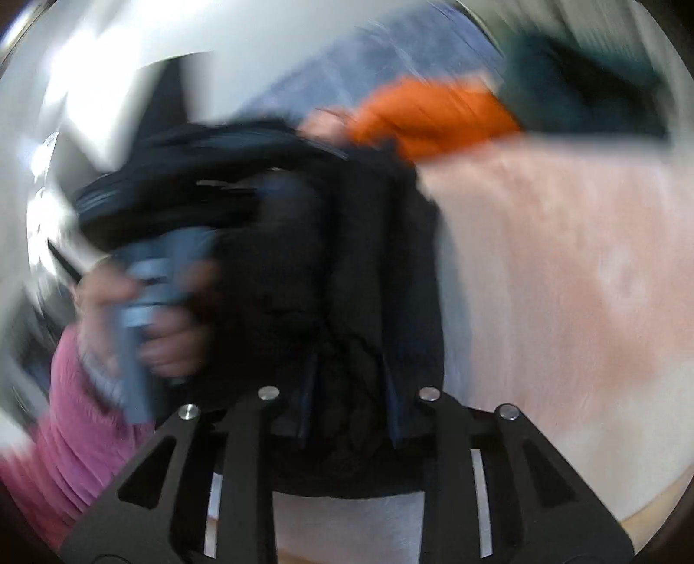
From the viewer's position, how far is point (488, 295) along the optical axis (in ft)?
0.497

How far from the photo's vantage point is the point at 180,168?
10.2cm

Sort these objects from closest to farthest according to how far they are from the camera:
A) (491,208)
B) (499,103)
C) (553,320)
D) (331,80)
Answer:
1. (553,320)
2. (491,208)
3. (499,103)
4. (331,80)

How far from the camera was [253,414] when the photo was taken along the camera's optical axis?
69 millimetres

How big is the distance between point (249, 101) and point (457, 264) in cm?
134.4

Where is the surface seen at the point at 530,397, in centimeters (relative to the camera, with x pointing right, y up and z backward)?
(9.0, -5.7, -10.1)

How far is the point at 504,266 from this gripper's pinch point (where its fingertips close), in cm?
11.2

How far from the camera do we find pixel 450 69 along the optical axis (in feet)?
2.421

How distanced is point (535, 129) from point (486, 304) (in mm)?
237

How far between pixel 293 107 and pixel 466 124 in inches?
38.51

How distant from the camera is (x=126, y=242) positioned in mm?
102

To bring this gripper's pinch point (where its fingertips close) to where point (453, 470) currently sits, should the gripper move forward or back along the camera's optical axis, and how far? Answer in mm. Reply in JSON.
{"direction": "back", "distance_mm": 80}

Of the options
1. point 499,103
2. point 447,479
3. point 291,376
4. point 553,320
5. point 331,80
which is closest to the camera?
point 447,479

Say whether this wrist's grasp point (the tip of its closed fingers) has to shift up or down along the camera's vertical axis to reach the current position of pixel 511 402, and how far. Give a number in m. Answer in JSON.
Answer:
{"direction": "down", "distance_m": 0.025}

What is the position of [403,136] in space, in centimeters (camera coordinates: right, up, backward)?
(7.5, 19.6, -32.1)

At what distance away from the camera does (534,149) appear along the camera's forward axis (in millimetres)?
209

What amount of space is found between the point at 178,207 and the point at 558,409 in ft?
0.695

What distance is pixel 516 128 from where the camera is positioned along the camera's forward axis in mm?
252

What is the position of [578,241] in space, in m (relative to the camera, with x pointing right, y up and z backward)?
(0.151, 0.026, -0.127)

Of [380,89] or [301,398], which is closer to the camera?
[301,398]

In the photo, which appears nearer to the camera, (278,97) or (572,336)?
(572,336)

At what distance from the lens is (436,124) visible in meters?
0.292

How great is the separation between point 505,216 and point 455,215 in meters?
0.047

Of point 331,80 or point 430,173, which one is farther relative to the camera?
point 331,80

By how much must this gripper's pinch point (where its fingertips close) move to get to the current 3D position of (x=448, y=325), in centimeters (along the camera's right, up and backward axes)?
(6.2, 0.8, -3.1)

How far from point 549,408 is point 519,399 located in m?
0.018

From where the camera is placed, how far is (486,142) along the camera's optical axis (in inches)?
10.88
